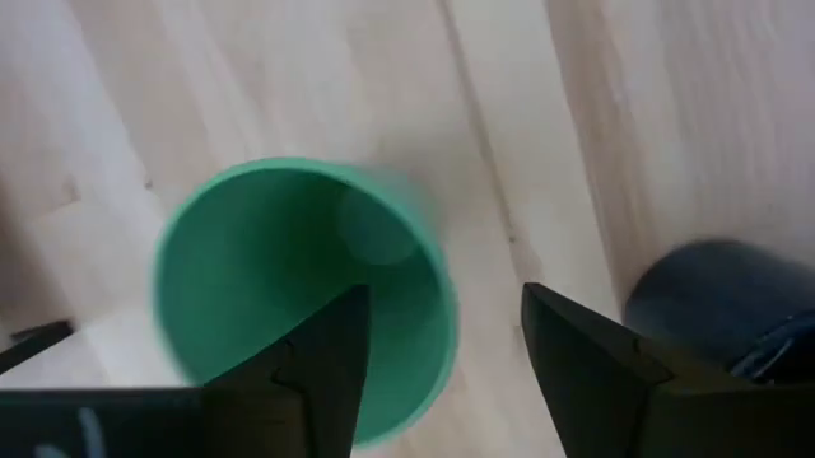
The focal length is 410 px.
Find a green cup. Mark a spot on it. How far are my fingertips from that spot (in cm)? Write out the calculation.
Where the fingertips would meet: pixel (448, 305), depth ~ 11.0 cm
Green cup: pixel (298, 228), depth ~ 18.0 cm
Forward = object depth - fingertip depth = 18.0 - 11.0 = 7.0 cm
Right of the fingertips ~ -5.9 cm
Down from the fingertips ~ -2.1 cm
Total distance = sqrt(forward**2 + right**2 + down**2) = sqrt(7.0**2 + (-5.9)**2 + (-2.1)**2) = 9.4 cm
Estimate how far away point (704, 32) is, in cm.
18.7
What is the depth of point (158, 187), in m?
0.238
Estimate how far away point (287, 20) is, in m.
0.208
